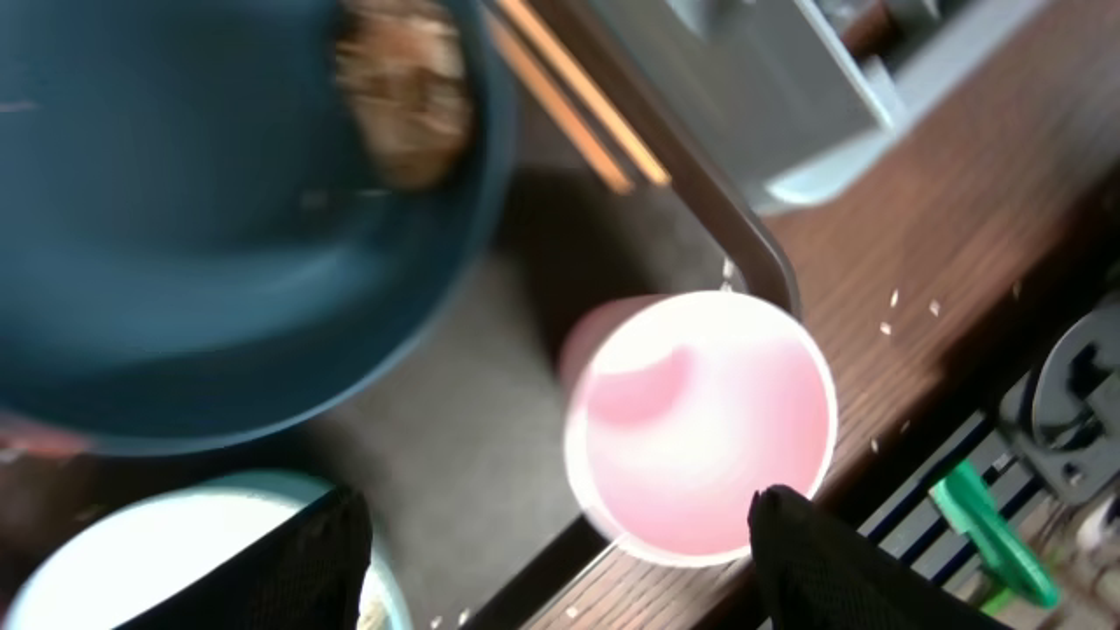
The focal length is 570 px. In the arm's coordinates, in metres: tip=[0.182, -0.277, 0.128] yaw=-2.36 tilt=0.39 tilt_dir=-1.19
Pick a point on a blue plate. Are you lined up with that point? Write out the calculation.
Blue plate: pixel (228, 280)
Spot straight below the gripper: (508, 368)
Offset right in the image ≈ -0.101 m
Offset up in the image ≈ 0.034 m
Image right, in the arm's axes = (cos(yaw), sin(yaw)) = (cos(-2.36), sin(-2.36)) = (-0.710, -0.704)
Image up, in the arm's axes = (-sin(yaw), cos(yaw)) = (0.704, -0.710)
Move = offset right × image right + offset up × image up = -0.101 × (-0.710, -0.704) + 0.034 × (0.704, -0.710) = (0.096, 0.047) m
New position = tip + move = (0.182, -0.277) + (0.096, 0.047) = (0.278, -0.230) m
Distance to move = √(0.096² + 0.047²) = 0.107 m
Lined up (within 0.02 m)? 0.107 ≥ 0.02, so no
